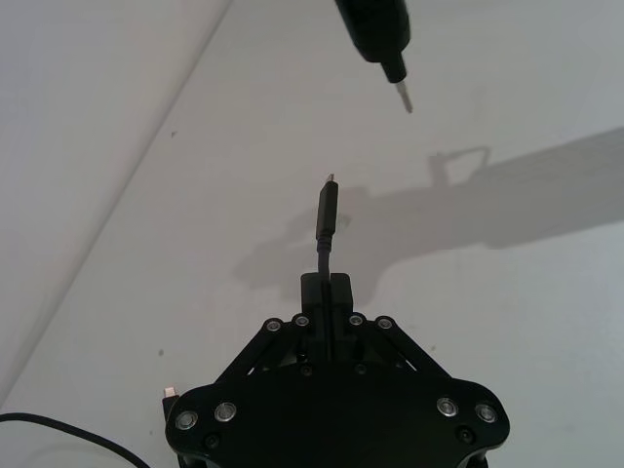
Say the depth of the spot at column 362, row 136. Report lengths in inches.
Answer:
Maybe 13.1 inches.
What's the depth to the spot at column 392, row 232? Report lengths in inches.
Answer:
The spot at column 392, row 232 sits about 10.9 inches away.
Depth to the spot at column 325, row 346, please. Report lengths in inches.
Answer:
About 5.5 inches.
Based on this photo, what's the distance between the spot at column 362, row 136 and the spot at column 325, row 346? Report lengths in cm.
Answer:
The distance is about 23.4 centimeters.
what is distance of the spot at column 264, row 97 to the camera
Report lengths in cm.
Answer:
Somewhere near 43.1 centimeters.
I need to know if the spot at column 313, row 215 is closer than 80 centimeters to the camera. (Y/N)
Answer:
Y
